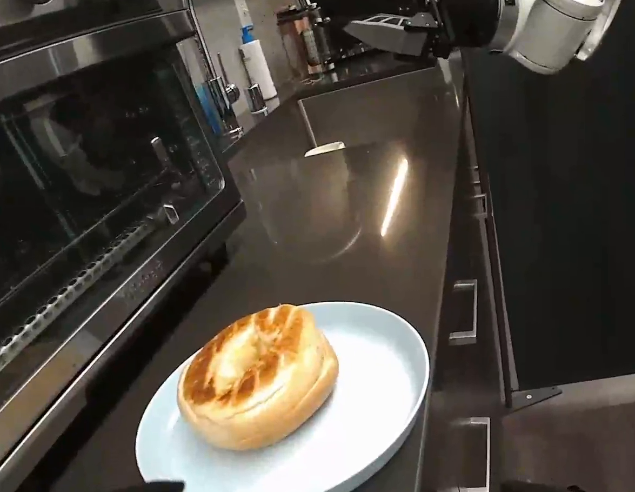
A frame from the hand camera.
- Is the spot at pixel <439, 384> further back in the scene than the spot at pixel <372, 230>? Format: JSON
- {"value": false}
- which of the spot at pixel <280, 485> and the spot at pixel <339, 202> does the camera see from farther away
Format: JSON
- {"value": "spot at pixel <339, 202>"}
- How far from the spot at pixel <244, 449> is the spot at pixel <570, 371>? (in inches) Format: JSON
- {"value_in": 48.9}
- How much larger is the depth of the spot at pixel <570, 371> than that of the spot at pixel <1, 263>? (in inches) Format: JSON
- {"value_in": 38.6}
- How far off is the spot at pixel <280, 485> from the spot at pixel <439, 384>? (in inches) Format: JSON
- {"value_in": 5.0}
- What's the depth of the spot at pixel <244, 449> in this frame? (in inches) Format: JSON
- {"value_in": 10.9}
